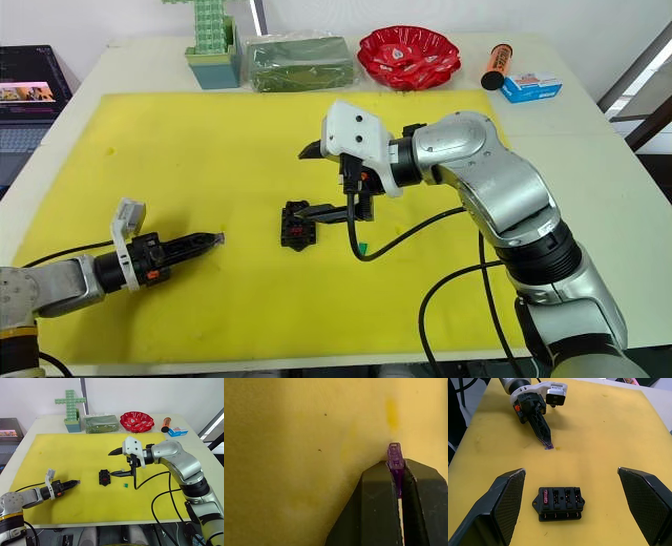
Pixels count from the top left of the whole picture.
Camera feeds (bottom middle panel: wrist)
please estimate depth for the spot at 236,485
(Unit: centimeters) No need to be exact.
6 centimeters.

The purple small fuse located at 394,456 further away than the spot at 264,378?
Yes.

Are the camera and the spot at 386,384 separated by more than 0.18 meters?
No.

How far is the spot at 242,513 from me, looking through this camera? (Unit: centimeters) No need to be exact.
6 centimeters.

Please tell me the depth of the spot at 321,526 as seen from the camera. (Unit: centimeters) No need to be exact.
8 centimeters.

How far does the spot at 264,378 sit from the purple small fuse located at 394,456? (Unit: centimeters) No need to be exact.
5 centimeters.

